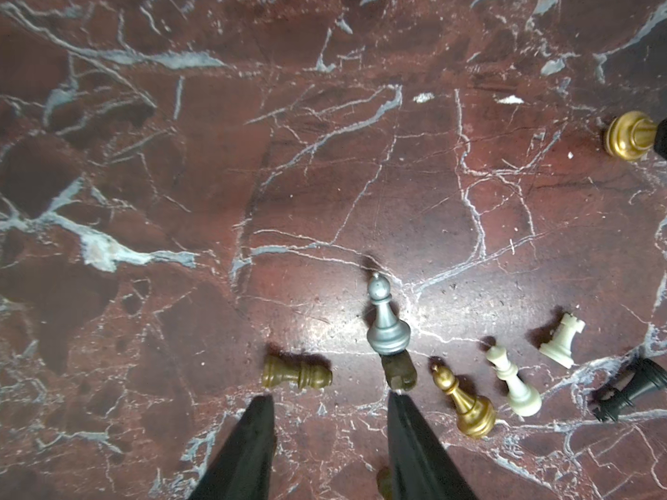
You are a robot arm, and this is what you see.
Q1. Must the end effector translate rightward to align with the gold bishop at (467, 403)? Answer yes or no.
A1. Yes.

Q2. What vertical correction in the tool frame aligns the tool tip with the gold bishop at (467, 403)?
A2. Move 90 mm down.

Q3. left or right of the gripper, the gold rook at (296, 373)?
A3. My answer: left.

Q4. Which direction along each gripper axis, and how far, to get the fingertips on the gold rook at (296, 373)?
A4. Go 20 mm left, 73 mm down and 73 mm forward.

